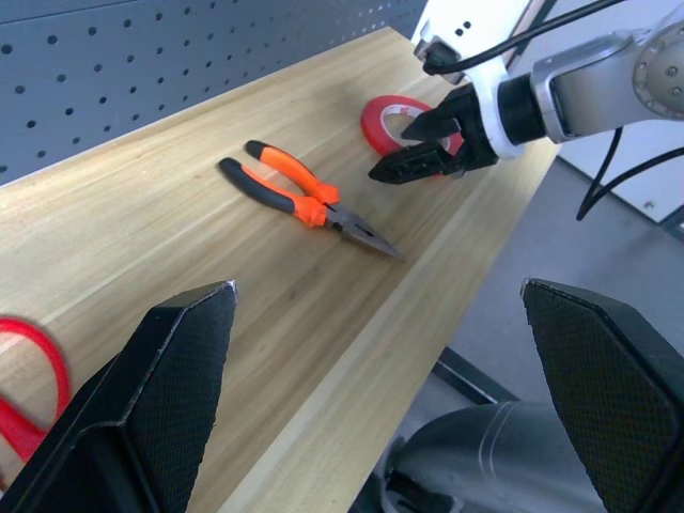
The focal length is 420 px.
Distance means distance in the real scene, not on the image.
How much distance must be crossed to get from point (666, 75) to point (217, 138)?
1.029 ft

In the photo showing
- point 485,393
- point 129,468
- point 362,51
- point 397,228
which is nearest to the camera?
point 129,468

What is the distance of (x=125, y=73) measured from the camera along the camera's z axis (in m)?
0.293

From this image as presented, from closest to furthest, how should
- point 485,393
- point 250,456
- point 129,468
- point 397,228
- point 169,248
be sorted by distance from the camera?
point 129,468 → point 250,456 → point 169,248 → point 397,228 → point 485,393

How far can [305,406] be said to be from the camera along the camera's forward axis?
25.3cm

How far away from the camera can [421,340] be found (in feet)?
1.001

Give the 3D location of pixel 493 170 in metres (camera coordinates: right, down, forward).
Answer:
(0.170, -0.098, 0.470)

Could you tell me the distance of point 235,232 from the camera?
0.309m

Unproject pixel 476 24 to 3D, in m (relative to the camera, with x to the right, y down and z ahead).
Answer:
(0.091, -0.158, 0.282)

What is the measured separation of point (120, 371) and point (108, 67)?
288 mm

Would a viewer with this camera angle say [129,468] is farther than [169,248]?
No

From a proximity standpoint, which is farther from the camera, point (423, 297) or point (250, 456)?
point (423, 297)

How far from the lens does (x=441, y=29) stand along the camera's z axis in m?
0.283

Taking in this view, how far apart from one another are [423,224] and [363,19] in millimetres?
315

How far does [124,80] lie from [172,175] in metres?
0.072

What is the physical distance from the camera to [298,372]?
0.264 metres

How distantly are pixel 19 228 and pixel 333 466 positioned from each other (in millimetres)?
241

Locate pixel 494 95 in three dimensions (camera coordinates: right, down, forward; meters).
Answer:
(0.107, -0.114, 0.293)

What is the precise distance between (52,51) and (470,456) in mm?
444

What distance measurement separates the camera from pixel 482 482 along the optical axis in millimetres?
374

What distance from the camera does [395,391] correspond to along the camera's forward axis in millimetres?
276

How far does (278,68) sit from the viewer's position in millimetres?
445

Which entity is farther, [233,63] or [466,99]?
[233,63]
